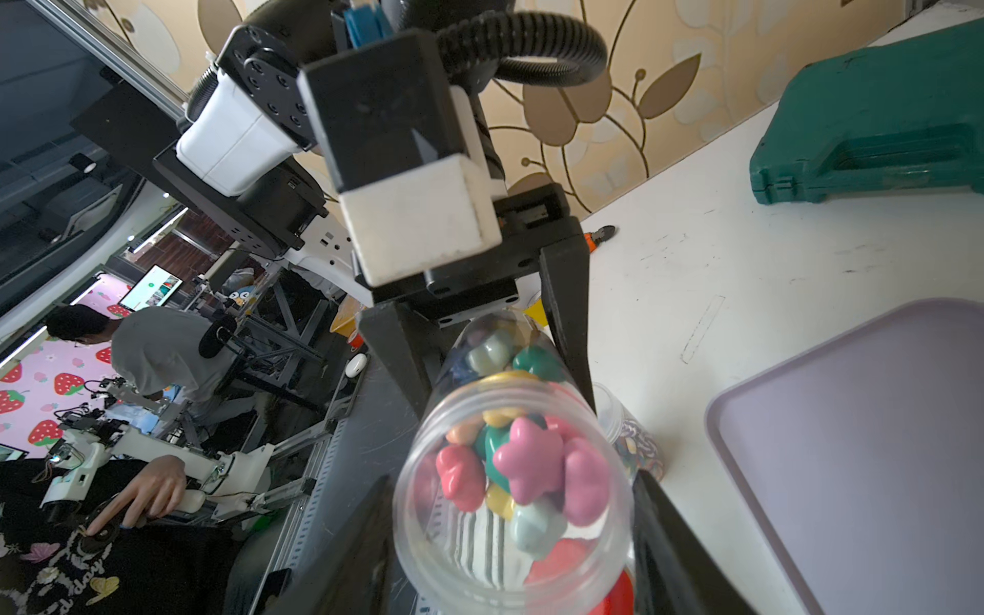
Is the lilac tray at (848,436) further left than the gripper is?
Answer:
no
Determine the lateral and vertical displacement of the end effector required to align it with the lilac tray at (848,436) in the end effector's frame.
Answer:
0.271 meters to the right and 0.122 meters down
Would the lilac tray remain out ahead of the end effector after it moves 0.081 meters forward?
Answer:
yes
